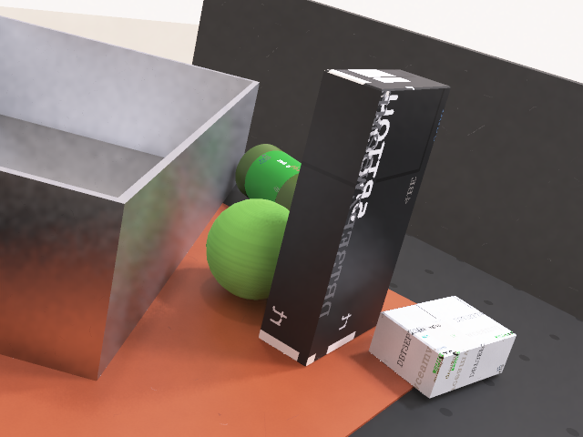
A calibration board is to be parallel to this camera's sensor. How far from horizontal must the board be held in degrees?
69

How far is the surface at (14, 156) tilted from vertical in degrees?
90

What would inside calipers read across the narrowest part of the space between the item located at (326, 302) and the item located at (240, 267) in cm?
0.8

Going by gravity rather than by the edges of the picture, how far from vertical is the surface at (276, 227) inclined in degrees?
52

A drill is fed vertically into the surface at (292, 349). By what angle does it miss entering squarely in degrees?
90

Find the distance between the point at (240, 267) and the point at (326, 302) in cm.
5.7

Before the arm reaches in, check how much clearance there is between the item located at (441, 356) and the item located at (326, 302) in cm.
1.2

